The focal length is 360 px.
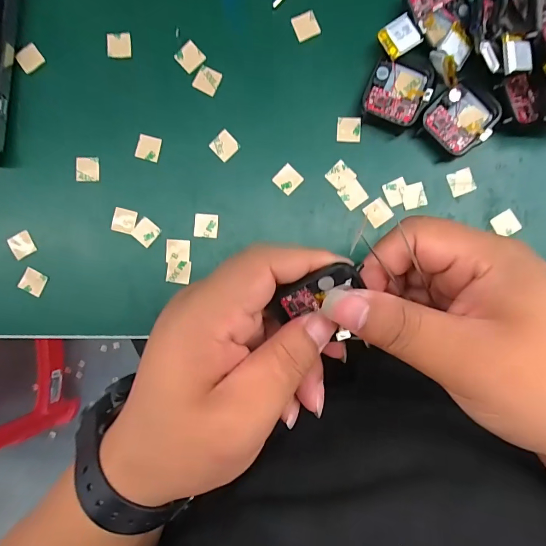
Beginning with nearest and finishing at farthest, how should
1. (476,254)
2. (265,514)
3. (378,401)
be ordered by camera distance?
(476,254) → (265,514) → (378,401)

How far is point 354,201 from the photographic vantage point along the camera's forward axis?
238 mm

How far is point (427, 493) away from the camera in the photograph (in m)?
0.194

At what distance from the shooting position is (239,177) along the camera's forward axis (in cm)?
23.9

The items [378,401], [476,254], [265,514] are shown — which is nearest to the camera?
[476,254]

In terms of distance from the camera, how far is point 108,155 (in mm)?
242

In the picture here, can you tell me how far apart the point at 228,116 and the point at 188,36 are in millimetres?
58

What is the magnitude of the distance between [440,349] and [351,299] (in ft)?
0.132

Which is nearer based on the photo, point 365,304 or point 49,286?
point 365,304

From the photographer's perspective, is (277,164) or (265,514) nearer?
(265,514)

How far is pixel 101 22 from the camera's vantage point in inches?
9.43

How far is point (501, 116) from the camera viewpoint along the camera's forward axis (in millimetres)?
224

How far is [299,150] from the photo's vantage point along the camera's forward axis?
238 millimetres

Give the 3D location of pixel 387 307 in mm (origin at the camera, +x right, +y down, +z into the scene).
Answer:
(49, 15, 154)

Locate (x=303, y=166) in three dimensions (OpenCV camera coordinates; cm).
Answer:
(2.0, -7.0, 23.8)

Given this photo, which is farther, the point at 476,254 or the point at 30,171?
the point at 30,171

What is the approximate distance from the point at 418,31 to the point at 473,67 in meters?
0.041

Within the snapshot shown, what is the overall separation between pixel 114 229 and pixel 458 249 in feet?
0.668

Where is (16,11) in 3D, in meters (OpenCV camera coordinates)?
(-0.167, -0.171, 0.237)

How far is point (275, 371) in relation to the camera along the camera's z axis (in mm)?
152

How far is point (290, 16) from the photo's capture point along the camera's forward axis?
23.6cm

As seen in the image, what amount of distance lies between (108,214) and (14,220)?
0.064 meters

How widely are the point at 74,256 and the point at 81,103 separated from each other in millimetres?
101
